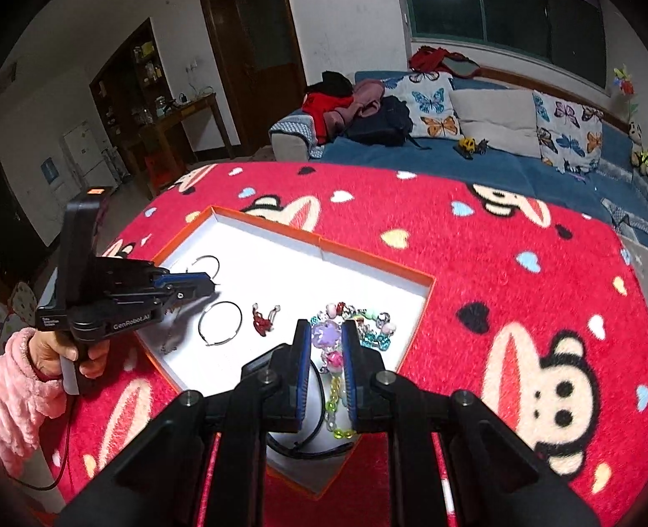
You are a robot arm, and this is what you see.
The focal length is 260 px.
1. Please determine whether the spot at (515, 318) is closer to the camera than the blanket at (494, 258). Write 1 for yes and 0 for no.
1
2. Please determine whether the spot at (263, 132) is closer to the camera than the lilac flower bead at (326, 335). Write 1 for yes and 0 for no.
0
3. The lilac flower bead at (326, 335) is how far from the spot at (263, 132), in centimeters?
Close to 262.7 centimeters.
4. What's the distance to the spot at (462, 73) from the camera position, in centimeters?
Estimated at 113.3 centimeters.
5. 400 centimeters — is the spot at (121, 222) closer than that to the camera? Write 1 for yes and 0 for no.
1
